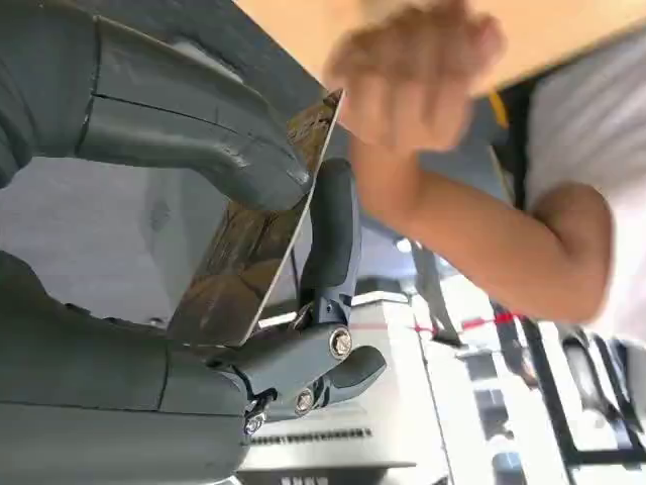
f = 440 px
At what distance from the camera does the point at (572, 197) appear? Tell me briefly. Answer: Looks like 0.54 m.
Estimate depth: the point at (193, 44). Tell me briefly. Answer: 1.40 m or so.
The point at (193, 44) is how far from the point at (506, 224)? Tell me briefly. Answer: Around 1.27 m.
